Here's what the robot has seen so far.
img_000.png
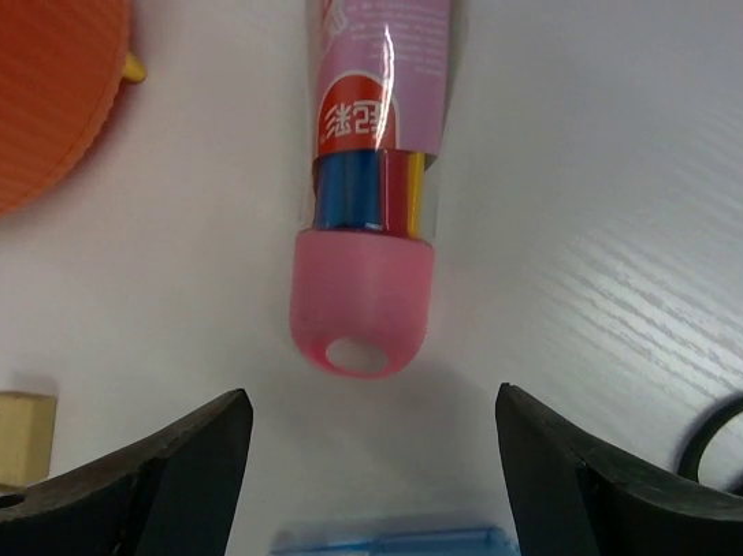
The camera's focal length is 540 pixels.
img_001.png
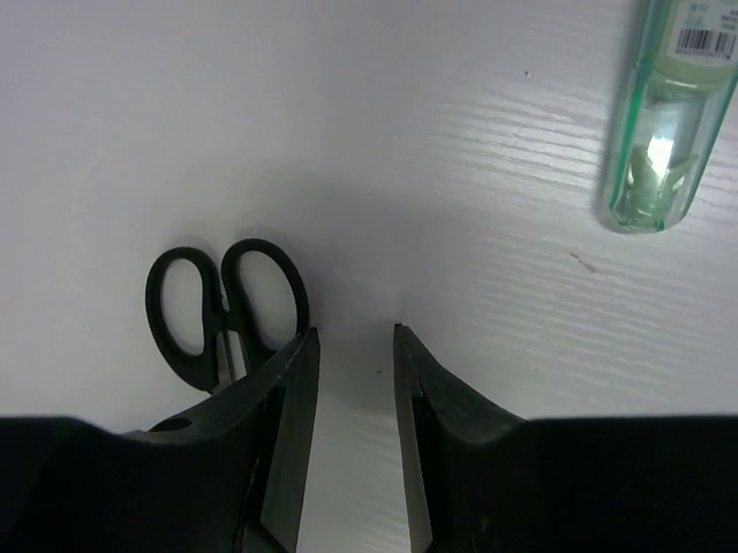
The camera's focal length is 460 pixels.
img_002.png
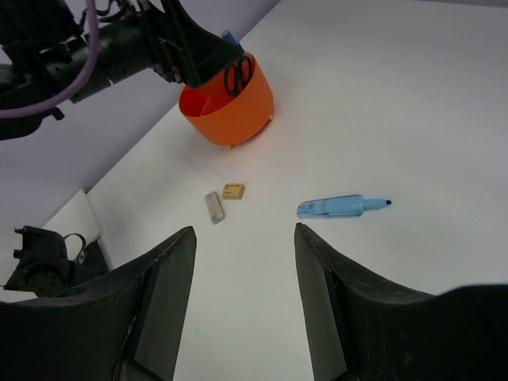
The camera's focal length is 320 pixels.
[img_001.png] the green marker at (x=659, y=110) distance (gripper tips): 10.8 cm
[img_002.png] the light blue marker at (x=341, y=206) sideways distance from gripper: right 11.1 cm
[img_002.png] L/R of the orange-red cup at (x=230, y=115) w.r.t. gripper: left
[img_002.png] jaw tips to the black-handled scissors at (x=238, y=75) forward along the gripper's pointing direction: 36.0 cm
